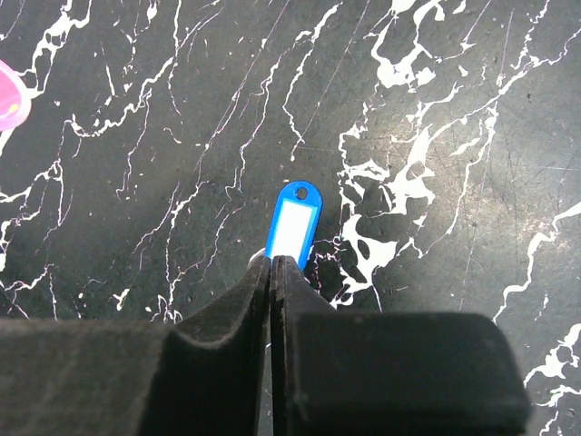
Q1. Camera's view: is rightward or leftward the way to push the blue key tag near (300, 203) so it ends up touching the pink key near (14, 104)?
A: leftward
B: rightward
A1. A

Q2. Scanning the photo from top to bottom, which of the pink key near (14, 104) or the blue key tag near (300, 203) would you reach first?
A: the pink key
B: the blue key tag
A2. A

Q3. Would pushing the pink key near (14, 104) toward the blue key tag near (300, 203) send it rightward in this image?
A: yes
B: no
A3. A

